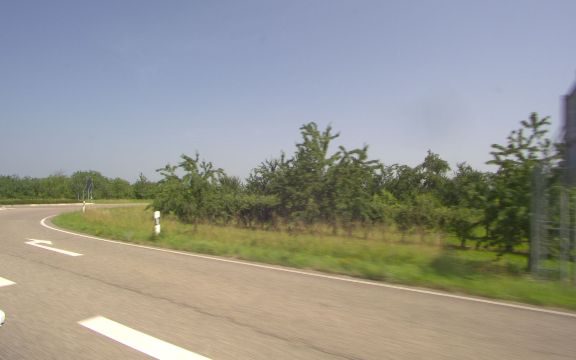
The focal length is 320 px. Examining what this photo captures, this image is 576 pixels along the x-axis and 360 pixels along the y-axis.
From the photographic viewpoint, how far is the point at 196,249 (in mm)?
9066

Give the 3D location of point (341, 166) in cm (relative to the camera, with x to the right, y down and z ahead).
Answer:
(267, -66, 1627)

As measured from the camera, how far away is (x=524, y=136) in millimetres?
14530

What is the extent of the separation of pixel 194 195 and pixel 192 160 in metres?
2.82

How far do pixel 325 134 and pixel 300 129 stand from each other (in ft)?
7.25

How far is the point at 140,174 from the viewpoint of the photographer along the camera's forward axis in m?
68.1

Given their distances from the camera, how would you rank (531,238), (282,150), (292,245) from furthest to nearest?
1. (282,150)
2. (531,238)
3. (292,245)

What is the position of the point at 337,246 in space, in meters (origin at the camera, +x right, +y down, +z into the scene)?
(1.30, 1.68, 8.50)

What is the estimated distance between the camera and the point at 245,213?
89.0 ft

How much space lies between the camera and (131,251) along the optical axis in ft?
29.5

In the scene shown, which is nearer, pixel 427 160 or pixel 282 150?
pixel 282 150

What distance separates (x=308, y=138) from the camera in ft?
63.5

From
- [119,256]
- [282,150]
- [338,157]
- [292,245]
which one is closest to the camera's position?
[119,256]

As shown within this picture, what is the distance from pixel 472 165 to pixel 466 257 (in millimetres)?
15640

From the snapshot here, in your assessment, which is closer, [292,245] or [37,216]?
[292,245]

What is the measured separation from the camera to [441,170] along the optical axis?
128 ft

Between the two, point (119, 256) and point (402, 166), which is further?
point (402, 166)

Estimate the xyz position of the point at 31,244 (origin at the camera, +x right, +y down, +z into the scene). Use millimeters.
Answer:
(-7686, 1866, 9785)

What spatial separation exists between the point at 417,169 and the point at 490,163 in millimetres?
25732

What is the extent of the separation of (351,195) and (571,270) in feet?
37.7

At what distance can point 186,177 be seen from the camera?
19783 millimetres

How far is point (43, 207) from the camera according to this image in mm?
30891

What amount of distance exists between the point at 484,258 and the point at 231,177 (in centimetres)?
3291
